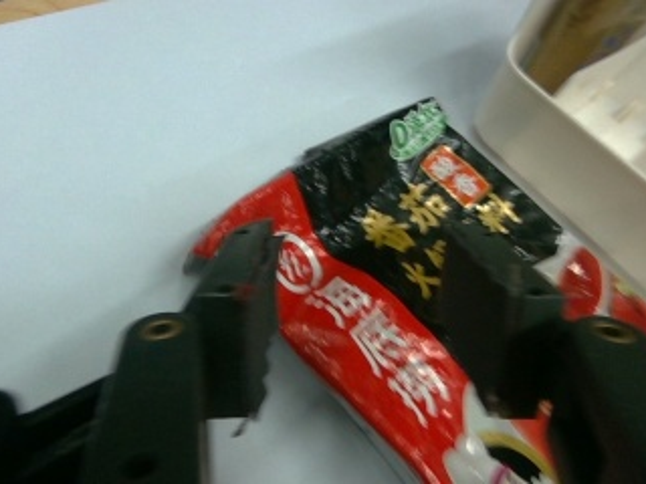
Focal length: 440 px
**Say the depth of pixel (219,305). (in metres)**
I'd say 0.072 m.

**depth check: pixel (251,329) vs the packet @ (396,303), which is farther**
That's the packet @ (396,303).

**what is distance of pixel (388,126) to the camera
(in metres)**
Maybe 0.204 m.

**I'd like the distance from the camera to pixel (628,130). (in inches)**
That's 11.7 in.

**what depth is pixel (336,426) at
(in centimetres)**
About 15.8 cm from the camera.

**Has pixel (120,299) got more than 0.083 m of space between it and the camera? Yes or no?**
yes

